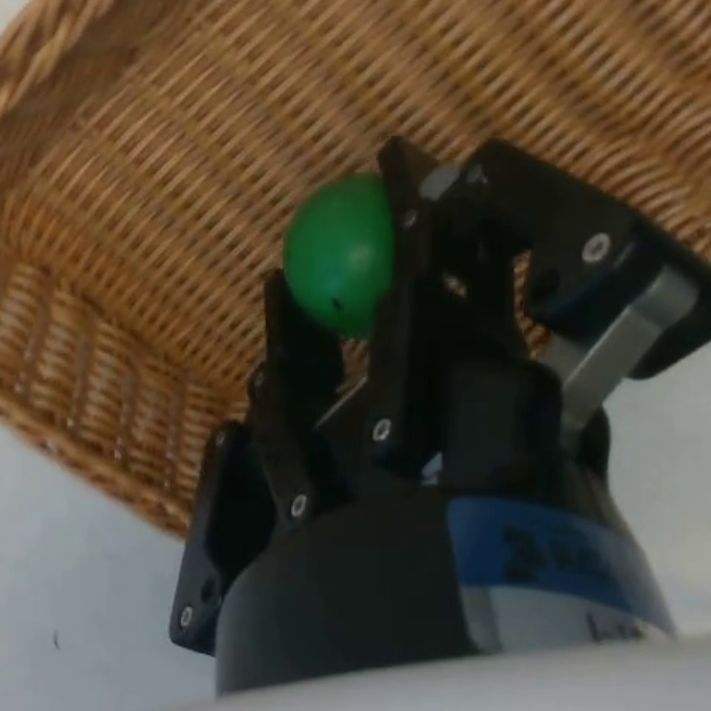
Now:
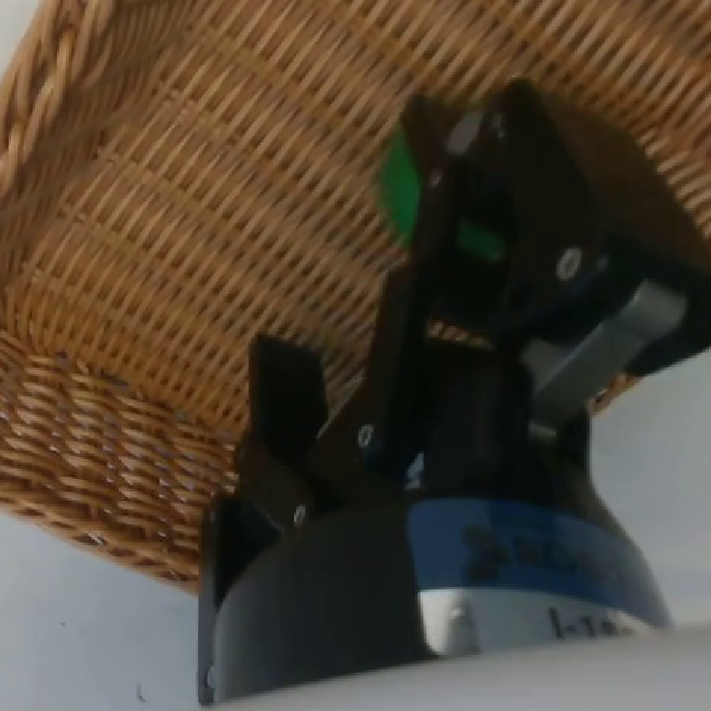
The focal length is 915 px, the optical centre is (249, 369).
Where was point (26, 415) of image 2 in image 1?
[6, 318]
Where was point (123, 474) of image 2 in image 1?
[89, 392]
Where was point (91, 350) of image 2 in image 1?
[76, 269]
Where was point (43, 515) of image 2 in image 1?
[8, 415]
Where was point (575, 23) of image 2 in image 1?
[579, 24]
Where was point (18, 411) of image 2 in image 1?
[0, 313]
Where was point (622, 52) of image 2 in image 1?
[615, 58]
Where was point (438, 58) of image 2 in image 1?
[453, 34]
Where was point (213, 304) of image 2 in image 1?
[203, 239]
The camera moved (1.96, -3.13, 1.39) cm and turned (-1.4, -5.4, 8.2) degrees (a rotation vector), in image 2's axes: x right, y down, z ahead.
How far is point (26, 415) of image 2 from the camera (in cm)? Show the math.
Match in image 1: (6, 318)
Lens distortion: small
Without the rotation = (6, 318) rotated by (1.4, 5.4, -8.2) degrees = (90, 325)
Shift in y = 325 - 415 = -90 px
Pixels from centre = 325 - 369 = -44 px
Depth = (focal length × move down - pixels from centre × move ahead) / shift = (915 × (-3.13) - (-44) × 1.39) / (-90) = (-2863.95 - (-61.16)) / (-90) = -2802.79 / (-90) = 31.1 cm
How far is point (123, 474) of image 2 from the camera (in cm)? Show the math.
Match in image 1: (89, 392)
Lens distortion: small
Without the rotation = (89, 392) rotated by (1.4, 5.4, -8.2) degrees = (180, 386)
Shift in y = 386 - 474 = -88 px
Pixels from centre = 386 - 369 = 17 px
Depth = (focal length × move down - pixels from centre × move ahead) / shift = (915 × (-3.13) - 17 × 1.39) / (-88) = (-2863.95 - 23.63) / (-88) = -2887.58 / (-88) = 32.8 cm
